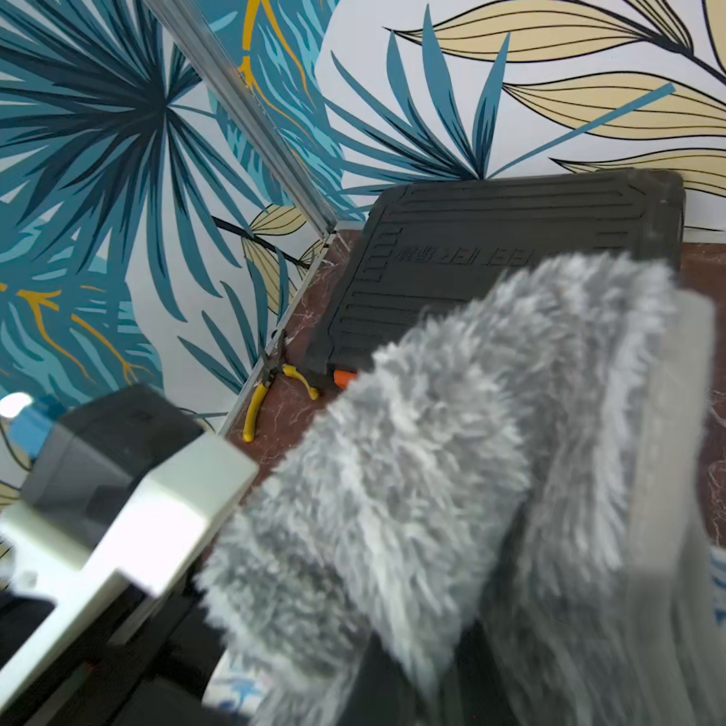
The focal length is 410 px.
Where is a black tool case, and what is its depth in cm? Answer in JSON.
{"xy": [448, 235], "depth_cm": 47.5}
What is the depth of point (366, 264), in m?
0.502
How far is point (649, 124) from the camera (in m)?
0.400
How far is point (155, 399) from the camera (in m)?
0.121
